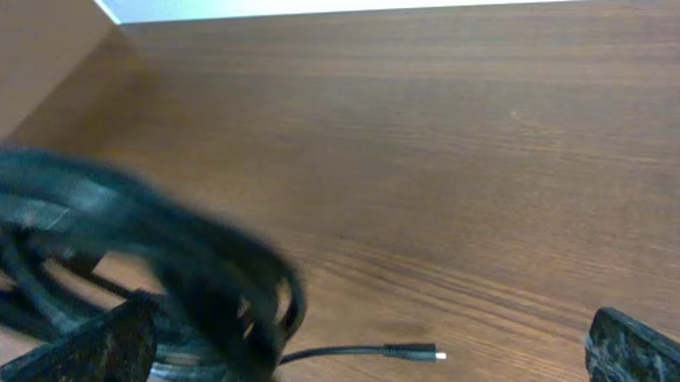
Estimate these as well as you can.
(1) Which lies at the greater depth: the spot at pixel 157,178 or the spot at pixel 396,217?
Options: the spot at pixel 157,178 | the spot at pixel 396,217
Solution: the spot at pixel 157,178
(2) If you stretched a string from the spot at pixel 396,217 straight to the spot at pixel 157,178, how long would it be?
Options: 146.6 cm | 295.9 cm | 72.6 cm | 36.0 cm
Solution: 36.0 cm
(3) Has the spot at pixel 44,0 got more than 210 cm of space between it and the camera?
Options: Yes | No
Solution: No
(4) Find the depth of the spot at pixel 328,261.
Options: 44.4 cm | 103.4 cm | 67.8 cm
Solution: 44.4 cm
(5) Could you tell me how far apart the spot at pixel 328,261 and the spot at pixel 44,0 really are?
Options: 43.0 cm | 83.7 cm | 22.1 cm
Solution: 83.7 cm
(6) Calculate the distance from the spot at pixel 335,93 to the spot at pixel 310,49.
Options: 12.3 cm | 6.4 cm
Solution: 12.3 cm
